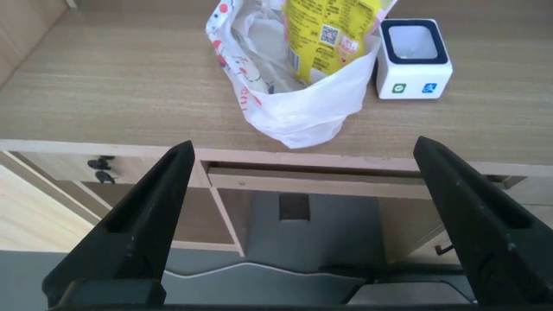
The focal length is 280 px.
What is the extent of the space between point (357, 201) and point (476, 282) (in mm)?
1083

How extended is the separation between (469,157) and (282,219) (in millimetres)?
772

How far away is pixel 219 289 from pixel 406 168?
0.80 m

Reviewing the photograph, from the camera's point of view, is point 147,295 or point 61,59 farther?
point 61,59

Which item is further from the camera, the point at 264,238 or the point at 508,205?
the point at 264,238

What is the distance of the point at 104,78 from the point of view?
453mm

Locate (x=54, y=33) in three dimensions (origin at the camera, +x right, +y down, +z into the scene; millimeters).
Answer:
(-413, -237, 512)

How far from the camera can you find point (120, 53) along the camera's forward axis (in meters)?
0.49

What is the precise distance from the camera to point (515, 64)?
0.50m

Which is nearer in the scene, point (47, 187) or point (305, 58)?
point (305, 58)

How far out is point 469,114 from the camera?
428 millimetres

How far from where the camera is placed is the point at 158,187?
9.7 cm

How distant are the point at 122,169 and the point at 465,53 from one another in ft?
2.10

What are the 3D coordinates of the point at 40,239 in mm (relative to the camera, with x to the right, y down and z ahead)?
(-776, 258, 904)

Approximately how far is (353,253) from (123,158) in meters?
0.86

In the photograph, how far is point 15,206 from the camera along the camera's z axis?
633 mm

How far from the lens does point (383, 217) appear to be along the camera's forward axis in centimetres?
105.9

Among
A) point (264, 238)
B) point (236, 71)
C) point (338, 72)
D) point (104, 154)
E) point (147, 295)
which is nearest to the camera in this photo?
point (147, 295)

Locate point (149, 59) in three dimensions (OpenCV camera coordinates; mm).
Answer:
(-220, -175, 480)

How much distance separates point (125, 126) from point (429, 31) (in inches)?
18.65

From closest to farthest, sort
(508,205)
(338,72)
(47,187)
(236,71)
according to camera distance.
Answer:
1. (508,205)
2. (338,72)
3. (236,71)
4. (47,187)

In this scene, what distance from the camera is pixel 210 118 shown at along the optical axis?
16.19 inches

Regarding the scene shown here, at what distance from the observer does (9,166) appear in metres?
0.47
